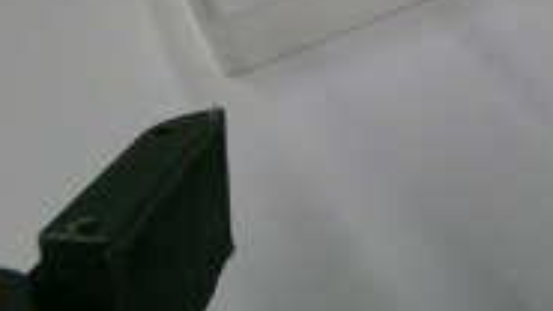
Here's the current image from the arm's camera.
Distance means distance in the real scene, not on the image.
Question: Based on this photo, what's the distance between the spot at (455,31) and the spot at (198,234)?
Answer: 105 mm

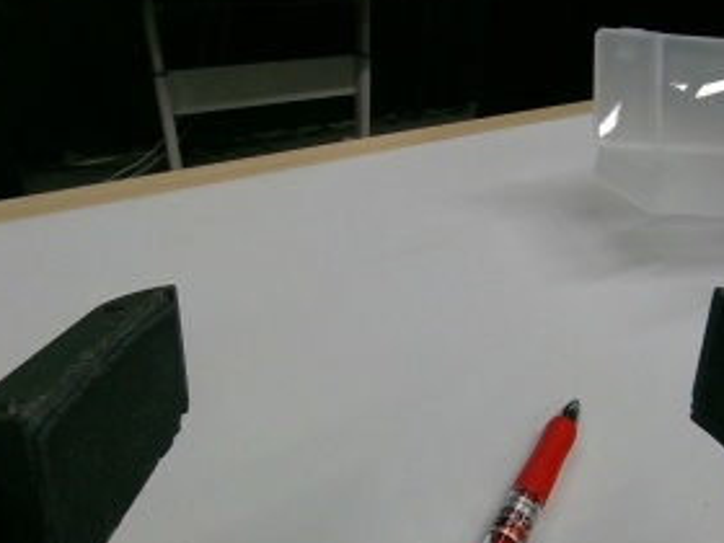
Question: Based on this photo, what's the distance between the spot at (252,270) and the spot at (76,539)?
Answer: 265 mm

